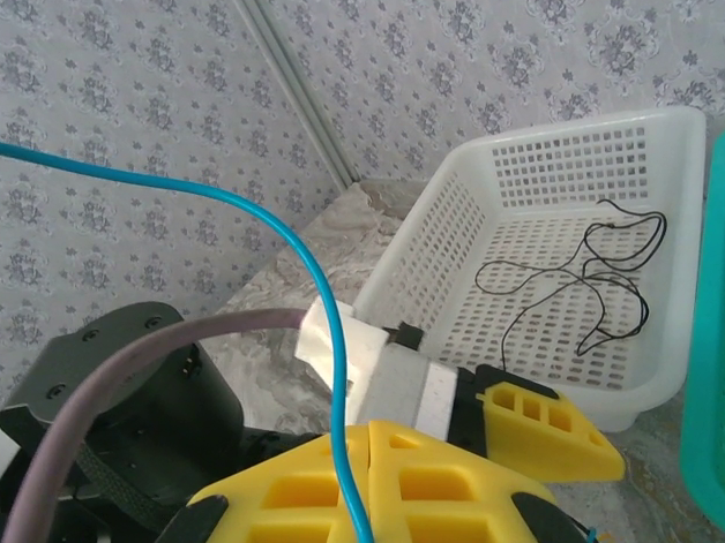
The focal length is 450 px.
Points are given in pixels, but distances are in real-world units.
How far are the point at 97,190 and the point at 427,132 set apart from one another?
505mm

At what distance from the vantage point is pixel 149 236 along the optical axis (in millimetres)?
719

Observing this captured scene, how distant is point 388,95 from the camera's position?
709mm

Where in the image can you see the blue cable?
(297, 239)

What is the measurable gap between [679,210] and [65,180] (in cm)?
72.7

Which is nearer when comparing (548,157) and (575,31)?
(575,31)

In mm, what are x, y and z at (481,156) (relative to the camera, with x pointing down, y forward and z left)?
(-145, 565, -150)

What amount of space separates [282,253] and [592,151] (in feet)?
1.700

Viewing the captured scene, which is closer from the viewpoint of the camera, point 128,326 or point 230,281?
point 128,326

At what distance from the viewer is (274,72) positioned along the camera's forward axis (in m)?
0.805

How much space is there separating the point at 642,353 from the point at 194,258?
665 mm

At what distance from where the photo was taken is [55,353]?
0.556 feet

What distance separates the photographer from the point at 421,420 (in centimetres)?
12.8

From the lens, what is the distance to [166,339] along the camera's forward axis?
0.143m

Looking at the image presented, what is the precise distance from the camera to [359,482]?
0.220ft

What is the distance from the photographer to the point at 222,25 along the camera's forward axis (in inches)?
28.77

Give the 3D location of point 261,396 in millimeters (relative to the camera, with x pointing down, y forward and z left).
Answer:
(154, 556, 125)

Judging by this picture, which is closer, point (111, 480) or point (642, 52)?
point (111, 480)
